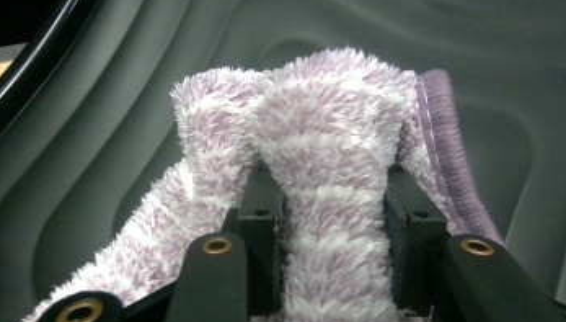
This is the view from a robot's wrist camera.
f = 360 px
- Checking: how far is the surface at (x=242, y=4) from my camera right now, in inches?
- 5.8 in
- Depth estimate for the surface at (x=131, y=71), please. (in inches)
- 5.6 in
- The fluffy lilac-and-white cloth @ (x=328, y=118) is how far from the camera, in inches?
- 3.9 in
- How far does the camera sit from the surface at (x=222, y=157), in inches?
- 4.7 in
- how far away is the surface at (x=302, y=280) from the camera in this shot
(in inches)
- 3.4 in
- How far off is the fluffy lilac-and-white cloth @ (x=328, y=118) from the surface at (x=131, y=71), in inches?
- 3.4 in
